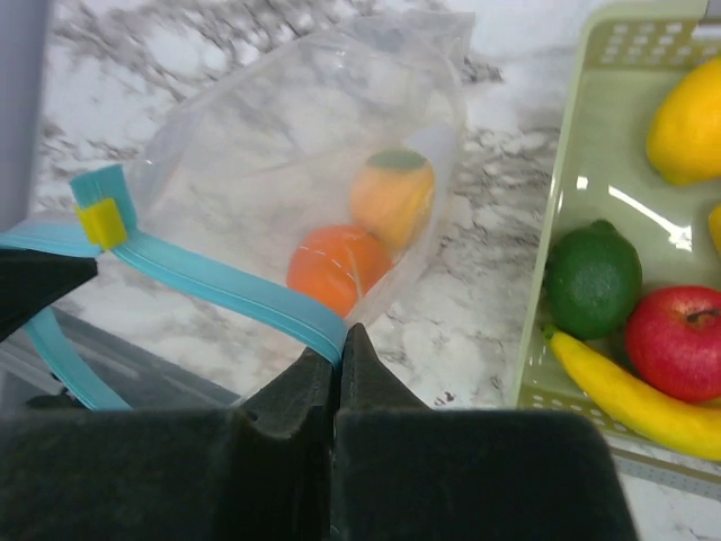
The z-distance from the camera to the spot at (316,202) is 438 mm.
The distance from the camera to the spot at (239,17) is 453 mm.
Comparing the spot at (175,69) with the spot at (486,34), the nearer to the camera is the spot at (486,34).
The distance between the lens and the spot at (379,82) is 406 mm.
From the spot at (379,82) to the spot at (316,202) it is 126 mm.
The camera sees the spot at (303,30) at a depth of 430 mm.
